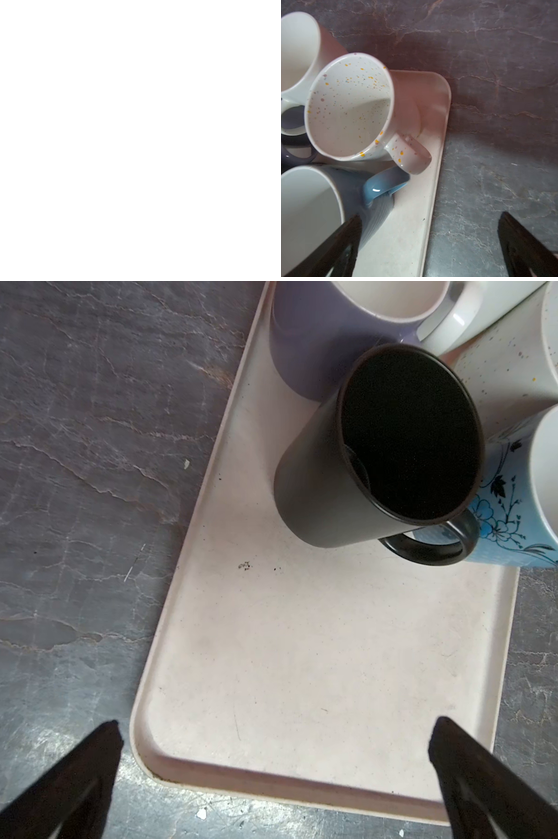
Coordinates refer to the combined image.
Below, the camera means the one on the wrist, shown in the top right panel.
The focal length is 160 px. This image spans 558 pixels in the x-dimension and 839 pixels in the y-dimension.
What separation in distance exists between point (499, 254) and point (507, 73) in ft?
0.657

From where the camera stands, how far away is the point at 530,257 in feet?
0.211

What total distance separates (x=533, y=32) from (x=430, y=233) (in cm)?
27.2

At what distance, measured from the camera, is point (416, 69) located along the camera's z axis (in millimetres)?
231

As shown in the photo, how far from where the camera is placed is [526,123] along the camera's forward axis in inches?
6.97

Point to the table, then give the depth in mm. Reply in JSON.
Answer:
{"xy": [520, 120], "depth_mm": 180}

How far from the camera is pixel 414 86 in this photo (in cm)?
22.2

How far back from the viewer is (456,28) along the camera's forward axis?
8.73 inches

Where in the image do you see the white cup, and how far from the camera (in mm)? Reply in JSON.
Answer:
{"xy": [286, 52], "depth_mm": 178}

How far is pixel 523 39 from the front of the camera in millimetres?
191

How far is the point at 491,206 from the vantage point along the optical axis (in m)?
0.176

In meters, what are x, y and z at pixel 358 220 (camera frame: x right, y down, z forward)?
(-0.036, 0.046, 0.095)

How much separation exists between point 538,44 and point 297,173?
0.294 metres

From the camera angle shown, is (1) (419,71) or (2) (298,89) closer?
(2) (298,89)

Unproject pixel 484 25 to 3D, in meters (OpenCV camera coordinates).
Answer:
(0.093, -0.148, 0.210)

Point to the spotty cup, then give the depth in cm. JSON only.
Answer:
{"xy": [350, 108], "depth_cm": 19.2}

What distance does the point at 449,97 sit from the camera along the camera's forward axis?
0.198 m

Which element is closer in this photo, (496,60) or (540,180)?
(540,180)

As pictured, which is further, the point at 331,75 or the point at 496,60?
the point at 496,60

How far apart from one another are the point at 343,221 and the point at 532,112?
0.214 meters

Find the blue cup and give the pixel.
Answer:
(304, 216)
